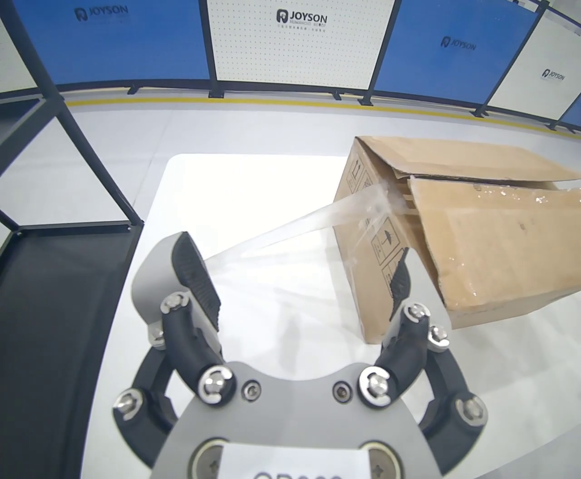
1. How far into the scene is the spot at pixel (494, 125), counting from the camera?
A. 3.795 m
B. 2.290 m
B
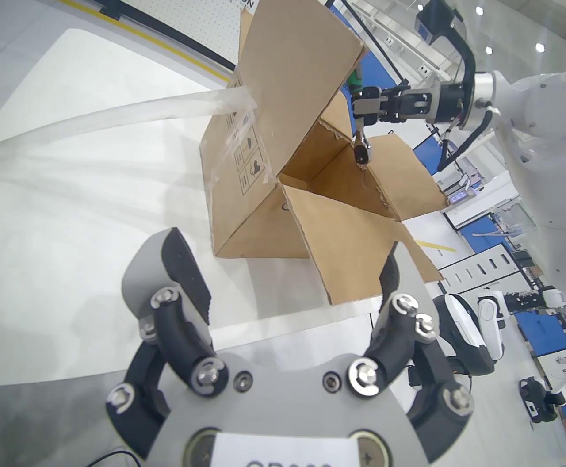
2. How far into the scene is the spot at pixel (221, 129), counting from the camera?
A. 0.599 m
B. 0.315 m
B
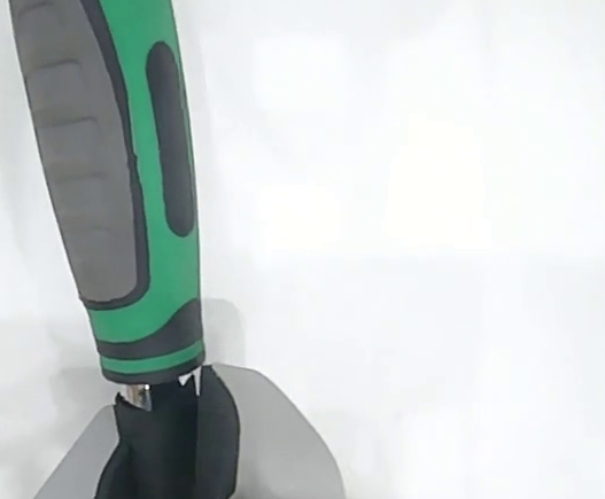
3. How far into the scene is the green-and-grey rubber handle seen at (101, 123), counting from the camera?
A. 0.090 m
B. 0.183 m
A
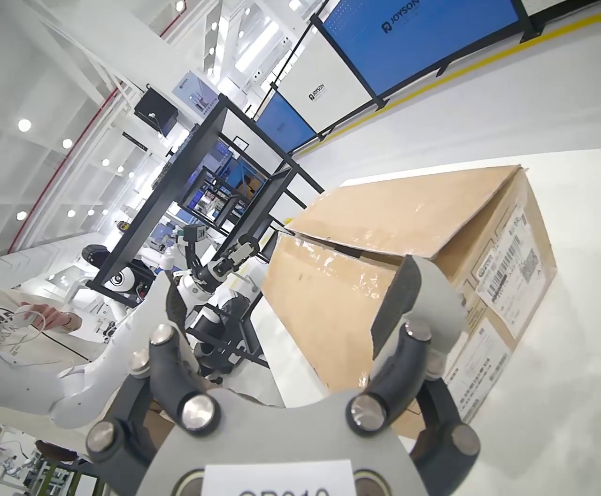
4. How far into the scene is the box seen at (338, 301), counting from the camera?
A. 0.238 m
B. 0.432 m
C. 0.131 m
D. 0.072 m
A
